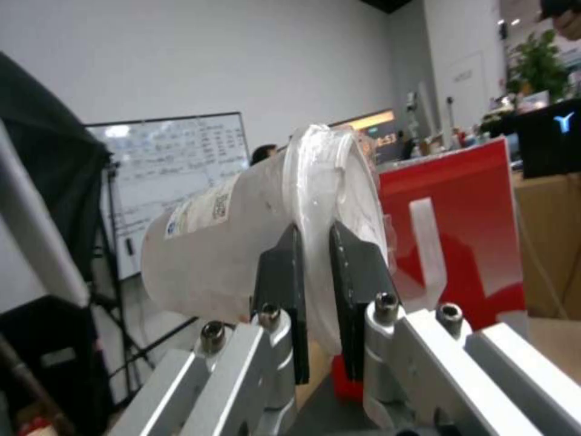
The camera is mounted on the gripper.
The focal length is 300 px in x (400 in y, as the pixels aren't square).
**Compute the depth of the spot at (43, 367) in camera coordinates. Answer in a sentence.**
The estimated depth of the spot at (43, 367) from the camera is 192.3 cm.

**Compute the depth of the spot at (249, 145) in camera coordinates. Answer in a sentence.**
The estimated depth of the spot at (249, 145) from the camera is 317.9 cm.

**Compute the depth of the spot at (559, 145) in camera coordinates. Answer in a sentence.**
The estimated depth of the spot at (559, 145) from the camera is 134.8 cm.

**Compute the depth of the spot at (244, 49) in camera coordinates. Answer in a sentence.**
The estimated depth of the spot at (244, 49) from the camera is 324.4 cm.

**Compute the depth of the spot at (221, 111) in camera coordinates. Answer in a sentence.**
The estimated depth of the spot at (221, 111) from the camera is 295.6 cm.

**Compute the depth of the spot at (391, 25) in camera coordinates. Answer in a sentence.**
The estimated depth of the spot at (391, 25) from the camera is 577.3 cm.

